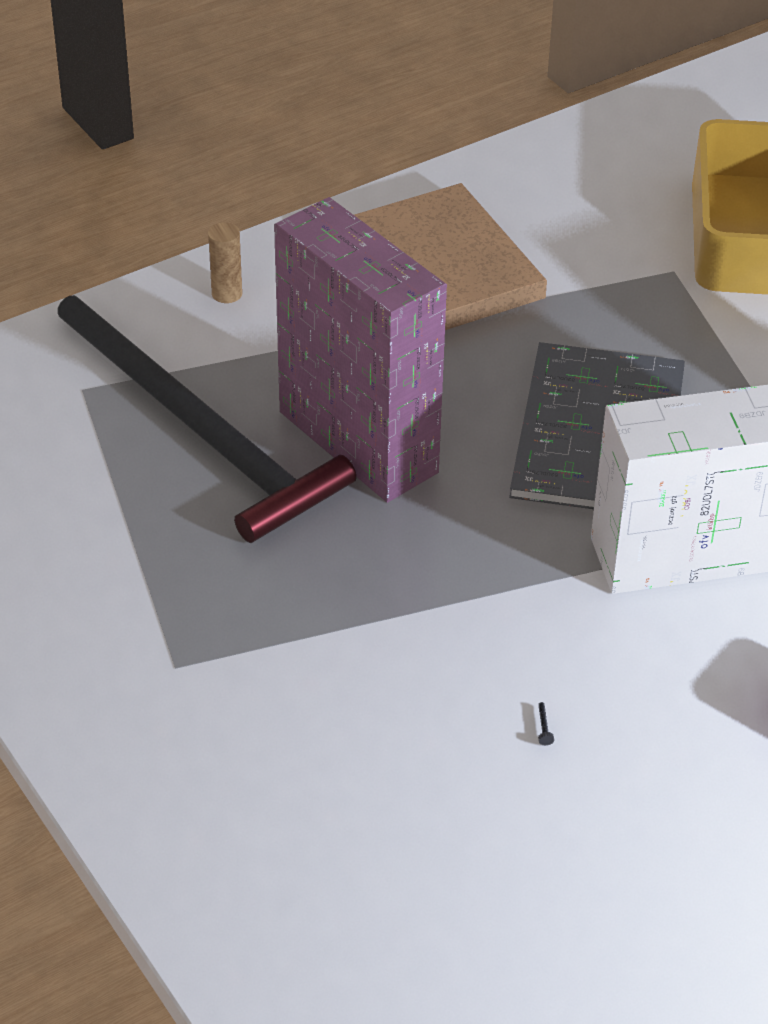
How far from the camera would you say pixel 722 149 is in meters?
2.11

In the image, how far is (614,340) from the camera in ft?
6.43

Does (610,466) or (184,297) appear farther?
(184,297)

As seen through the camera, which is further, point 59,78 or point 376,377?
point 59,78

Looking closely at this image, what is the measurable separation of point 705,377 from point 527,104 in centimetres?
160.5

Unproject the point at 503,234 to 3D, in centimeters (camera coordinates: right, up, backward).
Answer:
(11.3, 26.2, -203.1)

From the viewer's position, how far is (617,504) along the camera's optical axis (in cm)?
168.0

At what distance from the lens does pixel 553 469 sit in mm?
1821

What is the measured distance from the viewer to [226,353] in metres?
1.94

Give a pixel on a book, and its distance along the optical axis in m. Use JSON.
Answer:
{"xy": [578, 416], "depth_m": 1.869}

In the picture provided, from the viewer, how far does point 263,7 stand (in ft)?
11.91

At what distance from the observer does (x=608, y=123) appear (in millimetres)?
2201

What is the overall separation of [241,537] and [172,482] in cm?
8.9

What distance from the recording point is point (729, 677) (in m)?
1.68

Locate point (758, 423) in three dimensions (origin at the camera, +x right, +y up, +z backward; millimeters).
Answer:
(289, 68, -1662)

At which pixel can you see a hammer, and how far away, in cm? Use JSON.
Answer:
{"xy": [215, 430], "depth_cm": 183.2}

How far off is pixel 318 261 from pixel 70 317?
329 mm

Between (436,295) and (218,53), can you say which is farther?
(218,53)

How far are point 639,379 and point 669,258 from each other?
0.19 meters
